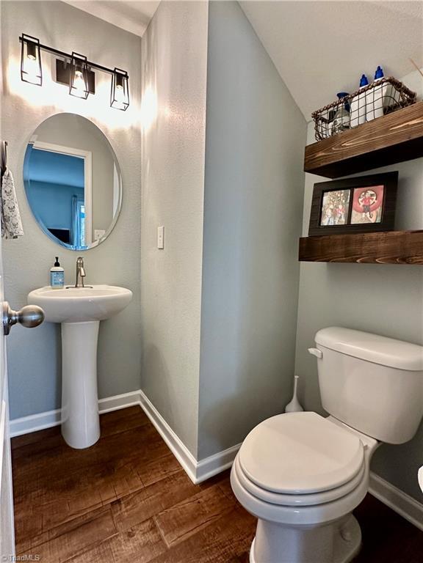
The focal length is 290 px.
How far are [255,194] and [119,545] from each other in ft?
5.12

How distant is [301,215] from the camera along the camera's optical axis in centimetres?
161

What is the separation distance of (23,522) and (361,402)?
1.44 meters

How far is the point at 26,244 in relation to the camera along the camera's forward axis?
1.61 m

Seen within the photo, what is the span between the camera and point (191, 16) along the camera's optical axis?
1302 millimetres

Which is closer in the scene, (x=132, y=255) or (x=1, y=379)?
(x=1, y=379)

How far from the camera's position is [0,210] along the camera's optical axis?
68 cm

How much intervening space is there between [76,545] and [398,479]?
1337 mm

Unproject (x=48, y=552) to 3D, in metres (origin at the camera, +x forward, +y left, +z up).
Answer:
(1.07, 0.60, -1.00)

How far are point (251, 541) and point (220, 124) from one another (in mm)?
1700

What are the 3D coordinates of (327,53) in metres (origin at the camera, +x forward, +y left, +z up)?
(1.26, -0.50, 0.99)

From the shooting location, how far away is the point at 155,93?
1687 millimetres

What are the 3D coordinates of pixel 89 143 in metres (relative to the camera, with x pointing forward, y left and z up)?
(1.75, 0.73, 0.84)

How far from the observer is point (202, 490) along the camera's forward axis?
4.42 ft

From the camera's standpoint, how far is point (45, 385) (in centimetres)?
175

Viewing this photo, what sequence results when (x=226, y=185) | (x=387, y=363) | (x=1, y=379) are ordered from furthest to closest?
1. (x=226, y=185)
2. (x=387, y=363)
3. (x=1, y=379)

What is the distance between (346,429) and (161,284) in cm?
114

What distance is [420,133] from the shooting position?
0.98 m

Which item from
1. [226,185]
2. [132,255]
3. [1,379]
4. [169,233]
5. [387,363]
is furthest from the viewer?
[132,255]

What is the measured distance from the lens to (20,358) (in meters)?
1.67

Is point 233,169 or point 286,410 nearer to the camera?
point 233,169

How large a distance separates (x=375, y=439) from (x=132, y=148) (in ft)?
6.63

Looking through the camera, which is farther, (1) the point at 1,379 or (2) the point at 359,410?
(2) the point at 359,410
